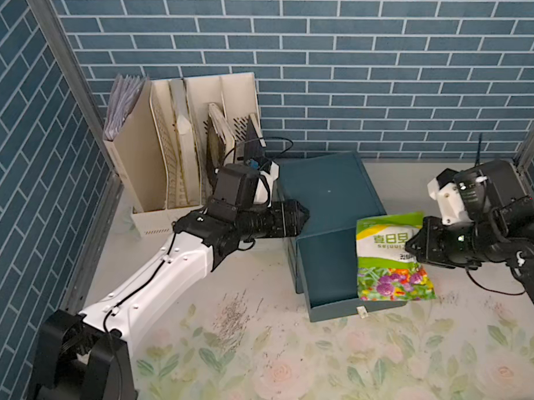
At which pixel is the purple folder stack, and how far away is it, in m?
(125, 93), 0.951 m
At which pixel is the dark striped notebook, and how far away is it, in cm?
(243, 127), 117.5 cm
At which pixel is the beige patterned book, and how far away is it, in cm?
(221, 136), 98.6 cm
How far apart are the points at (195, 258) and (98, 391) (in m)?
0.188
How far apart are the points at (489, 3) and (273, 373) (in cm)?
90.4
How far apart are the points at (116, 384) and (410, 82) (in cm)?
92.5
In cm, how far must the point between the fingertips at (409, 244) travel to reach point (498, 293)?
17.4
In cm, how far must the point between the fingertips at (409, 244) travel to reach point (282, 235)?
21.6
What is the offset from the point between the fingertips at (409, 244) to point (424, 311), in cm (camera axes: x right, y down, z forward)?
9.4, 17.4, 23.9
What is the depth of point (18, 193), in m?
0.844
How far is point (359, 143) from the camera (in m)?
1.240
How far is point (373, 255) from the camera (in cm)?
71.5
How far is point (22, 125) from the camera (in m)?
0.858
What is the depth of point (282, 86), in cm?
107.8
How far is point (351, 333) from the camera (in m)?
0.915
